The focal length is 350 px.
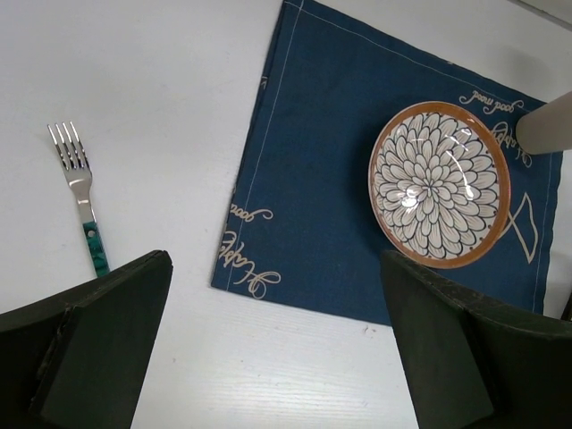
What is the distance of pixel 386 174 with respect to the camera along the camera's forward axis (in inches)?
16.98

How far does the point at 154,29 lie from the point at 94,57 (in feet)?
0.23

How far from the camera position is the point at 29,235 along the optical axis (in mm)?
334

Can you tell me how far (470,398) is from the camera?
78 mm

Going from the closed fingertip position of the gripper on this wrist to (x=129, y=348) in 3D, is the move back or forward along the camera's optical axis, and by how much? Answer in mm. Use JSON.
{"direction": "back", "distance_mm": 39}

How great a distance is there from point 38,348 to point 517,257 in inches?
21.89

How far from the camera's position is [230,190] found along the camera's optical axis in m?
0.39

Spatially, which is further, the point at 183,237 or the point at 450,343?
the point at 183,237

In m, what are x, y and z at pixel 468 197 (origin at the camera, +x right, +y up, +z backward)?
(0.240, 0.029, -0.463)

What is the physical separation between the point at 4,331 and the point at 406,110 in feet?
1.40

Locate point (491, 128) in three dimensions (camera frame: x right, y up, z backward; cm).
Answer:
(28.9, 13.0, -49.3)

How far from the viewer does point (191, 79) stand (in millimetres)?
386

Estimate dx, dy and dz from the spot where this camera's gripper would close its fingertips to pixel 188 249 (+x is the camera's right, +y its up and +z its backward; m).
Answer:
(-0.101, -0.016, -0.222)

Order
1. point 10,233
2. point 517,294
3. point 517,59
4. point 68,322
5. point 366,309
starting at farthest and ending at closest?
point 517,59 → point 517,294 → point 366,309 → point 10,233 → point 68,322

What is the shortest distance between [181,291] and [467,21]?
1.750 ft

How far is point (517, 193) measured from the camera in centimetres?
49.5

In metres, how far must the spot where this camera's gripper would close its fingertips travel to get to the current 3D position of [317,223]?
0.27

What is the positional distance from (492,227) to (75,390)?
478 mm

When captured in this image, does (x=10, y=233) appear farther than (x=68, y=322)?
Yes

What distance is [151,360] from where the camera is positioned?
0.35 meters

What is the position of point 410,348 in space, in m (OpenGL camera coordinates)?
(0.040, -0.042, -0.115)

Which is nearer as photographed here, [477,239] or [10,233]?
[10,233]

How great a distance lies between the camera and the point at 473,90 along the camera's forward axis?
48.9 centimetres

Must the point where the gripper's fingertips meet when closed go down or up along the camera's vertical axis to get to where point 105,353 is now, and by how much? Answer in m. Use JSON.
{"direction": "down", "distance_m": 0.021}

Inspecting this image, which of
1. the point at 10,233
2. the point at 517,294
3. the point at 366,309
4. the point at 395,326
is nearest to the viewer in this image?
the point at 395,326

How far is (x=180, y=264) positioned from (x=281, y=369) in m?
0.16

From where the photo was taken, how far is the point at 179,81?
0.38 metres
